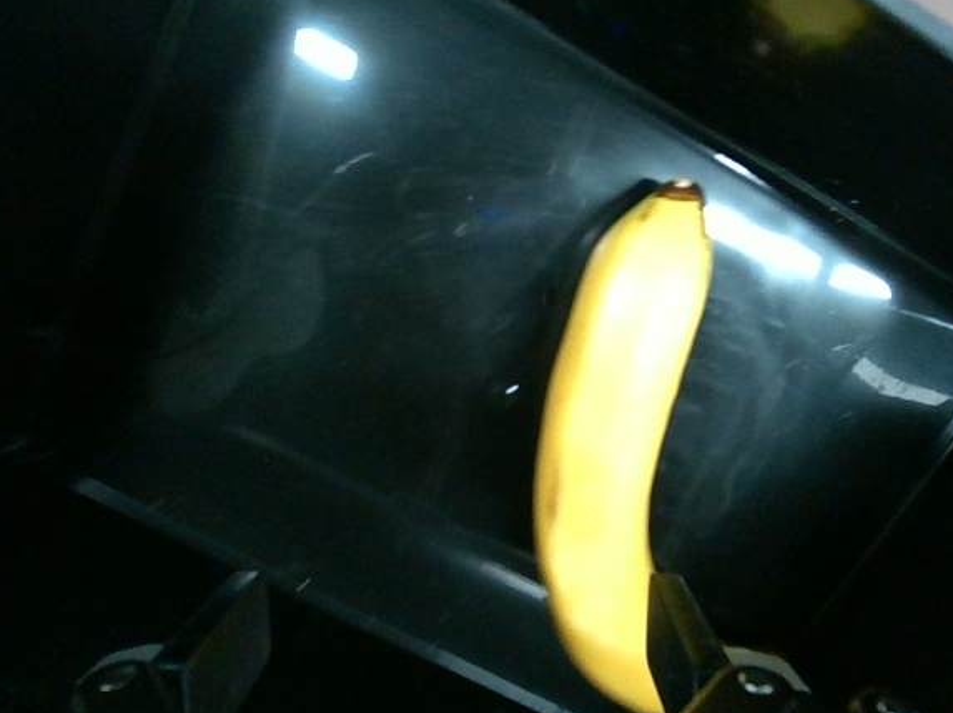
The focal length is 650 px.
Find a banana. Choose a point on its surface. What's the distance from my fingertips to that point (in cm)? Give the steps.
Where the fingertips would meet: pixel (457, 609), depth ≈ 16.4 cm
Banana: pixel (617, 427), depth ≈ 18.8 cm
Forward = object depth - fingertip depth = 18.8 - 16.4 = 2.4 cm
Right of the fingertips ≈ 4.5 cm
Down from the fingertips ≈ -4.4 cm
Distance = sqrt(forward^2 + right^2 + down^2) = sqrt(2.4^2 + 4.5^2 + (-4.4)^2) = 6.7 cm
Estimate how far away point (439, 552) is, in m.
0.24
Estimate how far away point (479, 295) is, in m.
0.22
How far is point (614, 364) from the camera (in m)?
0.18
